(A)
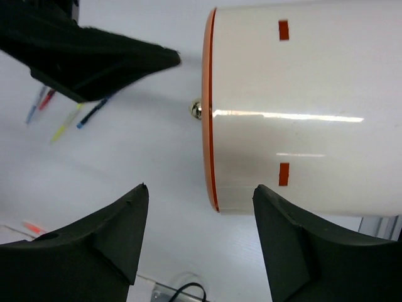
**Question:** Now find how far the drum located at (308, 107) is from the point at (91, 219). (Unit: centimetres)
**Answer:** 16.0 centimetres

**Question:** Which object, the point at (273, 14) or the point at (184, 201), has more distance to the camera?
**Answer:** the point at (184, 201)

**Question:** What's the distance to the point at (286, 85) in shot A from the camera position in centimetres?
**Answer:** 18.3 centimetres

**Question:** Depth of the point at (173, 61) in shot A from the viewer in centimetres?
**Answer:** 18.1 centimetres

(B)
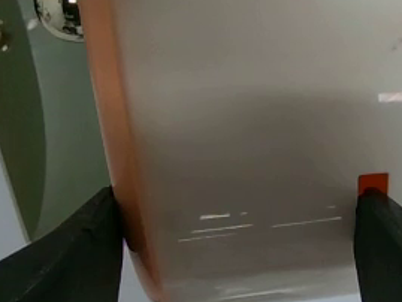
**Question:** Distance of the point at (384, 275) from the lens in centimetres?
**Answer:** 11.4 centimetres

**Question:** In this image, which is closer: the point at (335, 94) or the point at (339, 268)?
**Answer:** the point at (335, 94)

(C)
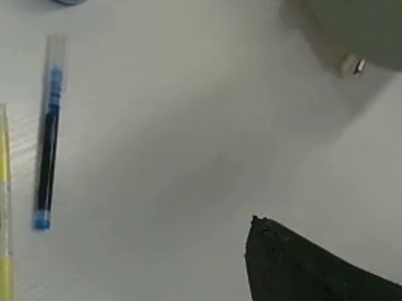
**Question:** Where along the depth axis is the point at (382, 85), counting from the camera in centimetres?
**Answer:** 67.4 centimetres

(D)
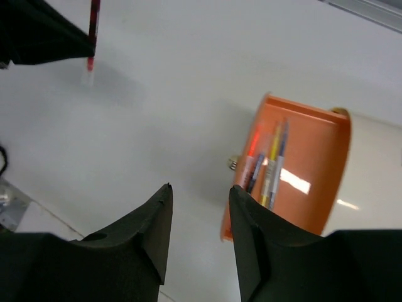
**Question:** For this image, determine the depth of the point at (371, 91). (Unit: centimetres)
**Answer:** 47.8 centimetres

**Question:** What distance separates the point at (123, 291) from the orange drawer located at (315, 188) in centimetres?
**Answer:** 29.7 centimetres

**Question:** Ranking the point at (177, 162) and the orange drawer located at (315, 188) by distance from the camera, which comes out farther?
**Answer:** the point at (177, 162)

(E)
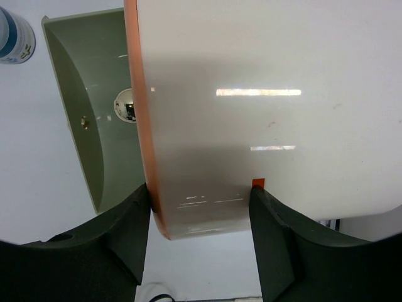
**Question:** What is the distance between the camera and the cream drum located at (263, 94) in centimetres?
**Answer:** 11.4 centimetres

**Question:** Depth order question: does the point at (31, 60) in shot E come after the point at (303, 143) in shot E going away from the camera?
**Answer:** yep

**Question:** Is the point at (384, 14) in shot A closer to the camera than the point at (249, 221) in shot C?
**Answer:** yep

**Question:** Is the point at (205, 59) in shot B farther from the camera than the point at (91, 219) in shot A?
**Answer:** yep

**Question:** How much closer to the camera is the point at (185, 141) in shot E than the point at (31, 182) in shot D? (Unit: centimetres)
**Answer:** 47.9 centimetres

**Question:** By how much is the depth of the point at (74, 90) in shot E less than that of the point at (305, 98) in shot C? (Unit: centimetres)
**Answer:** 29.4 centimetres

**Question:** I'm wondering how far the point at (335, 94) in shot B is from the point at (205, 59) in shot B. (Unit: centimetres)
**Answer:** 2.7 centimetres

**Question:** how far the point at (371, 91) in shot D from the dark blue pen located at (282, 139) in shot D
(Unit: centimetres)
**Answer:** 28.9 centimetres

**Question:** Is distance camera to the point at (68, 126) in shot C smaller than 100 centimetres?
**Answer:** yep

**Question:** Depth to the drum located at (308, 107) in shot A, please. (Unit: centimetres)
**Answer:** 18.1 centimetres

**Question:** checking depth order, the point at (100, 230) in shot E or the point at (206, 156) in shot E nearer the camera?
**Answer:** the point at (100, 230) in shot E

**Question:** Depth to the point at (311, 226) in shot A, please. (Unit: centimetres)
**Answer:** 8.4 centimetres

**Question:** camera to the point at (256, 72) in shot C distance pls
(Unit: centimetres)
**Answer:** 55.6 centimetres

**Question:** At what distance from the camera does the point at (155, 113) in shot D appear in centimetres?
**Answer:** 55.0 centimetres

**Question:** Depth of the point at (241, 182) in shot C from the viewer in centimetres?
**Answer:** 51.1 centimetres

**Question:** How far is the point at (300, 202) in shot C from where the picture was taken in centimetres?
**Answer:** 54.9 centimetres

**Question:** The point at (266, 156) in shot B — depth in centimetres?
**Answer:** 12.2 centimetres

